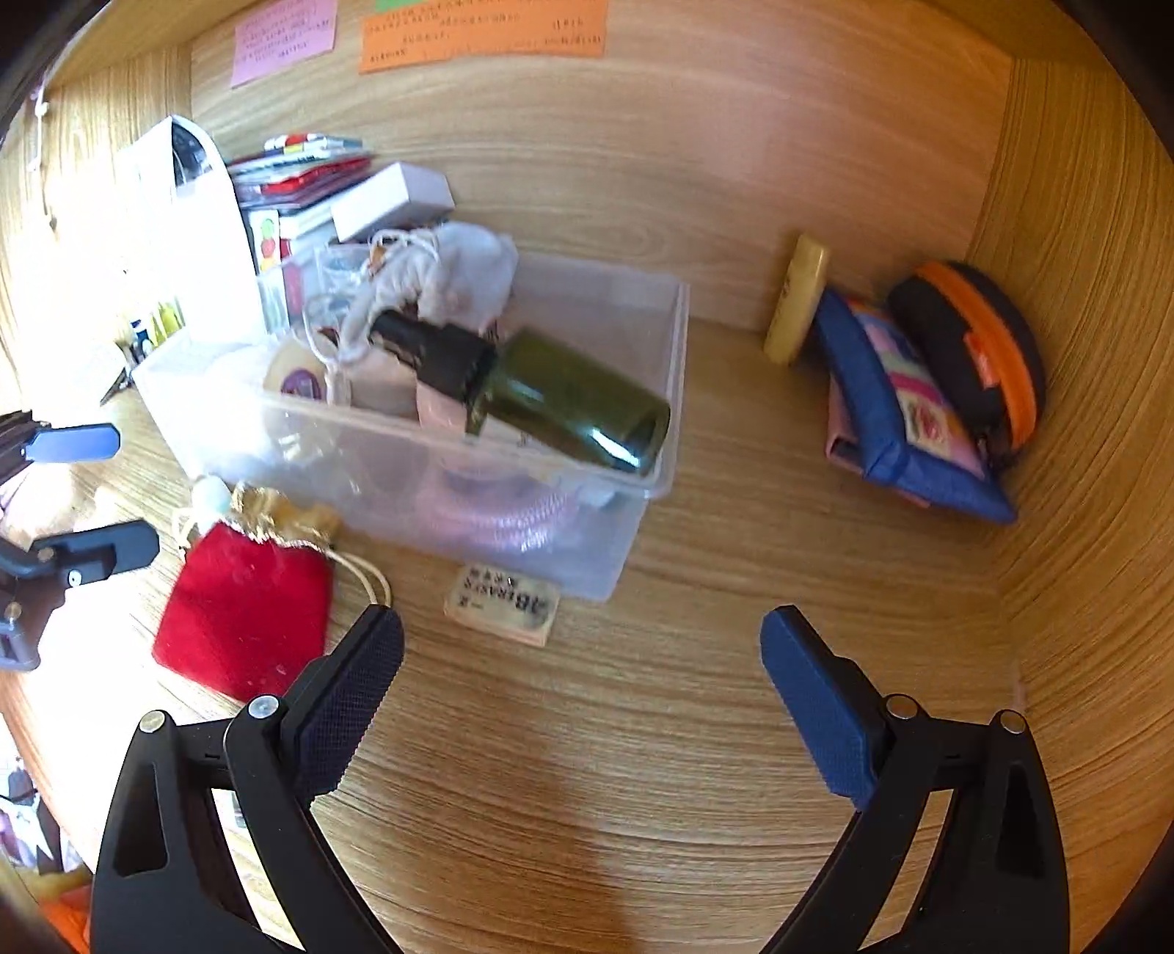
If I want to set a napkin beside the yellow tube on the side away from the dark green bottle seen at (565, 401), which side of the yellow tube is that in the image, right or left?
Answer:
right
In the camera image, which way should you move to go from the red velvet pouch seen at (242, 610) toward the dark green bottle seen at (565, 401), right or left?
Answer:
right
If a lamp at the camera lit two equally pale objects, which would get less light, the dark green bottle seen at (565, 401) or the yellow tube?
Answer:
the yellow tube
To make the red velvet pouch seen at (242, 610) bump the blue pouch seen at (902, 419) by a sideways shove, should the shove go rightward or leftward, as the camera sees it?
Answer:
rightward
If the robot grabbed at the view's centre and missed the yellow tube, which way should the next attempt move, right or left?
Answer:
right
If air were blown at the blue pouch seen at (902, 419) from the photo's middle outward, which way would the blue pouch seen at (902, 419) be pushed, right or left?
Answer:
right
